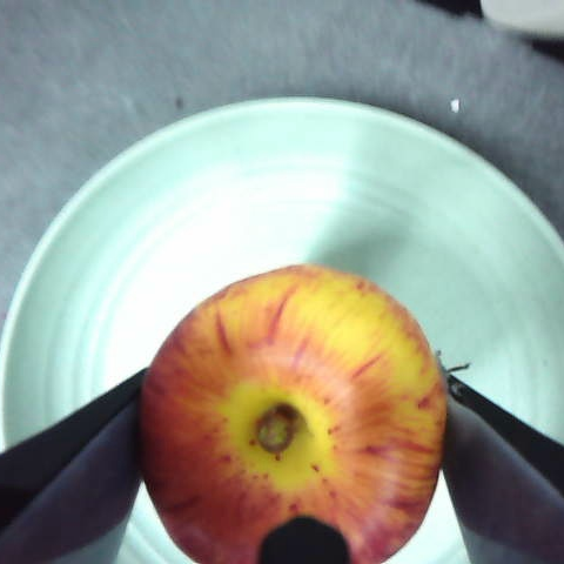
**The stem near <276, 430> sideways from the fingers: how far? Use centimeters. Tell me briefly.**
Around 0.4 cm to the left.

